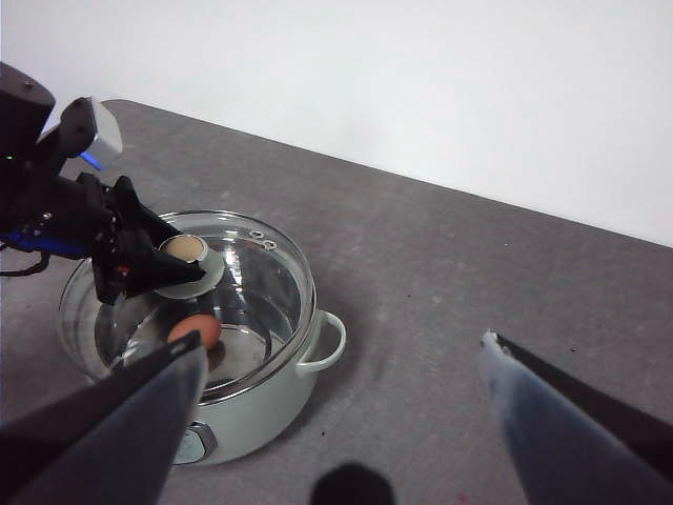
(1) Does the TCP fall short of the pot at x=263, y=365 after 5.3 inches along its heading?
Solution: yes
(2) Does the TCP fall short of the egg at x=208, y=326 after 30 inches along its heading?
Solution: no
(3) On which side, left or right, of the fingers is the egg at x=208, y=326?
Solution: left
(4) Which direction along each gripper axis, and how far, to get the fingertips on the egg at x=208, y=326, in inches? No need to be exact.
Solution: left 6 inches, down 8 inches, forward 14 inches
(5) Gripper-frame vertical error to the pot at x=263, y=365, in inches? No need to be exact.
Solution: down 7 inches
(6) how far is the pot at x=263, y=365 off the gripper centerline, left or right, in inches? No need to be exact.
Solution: left 3 inches
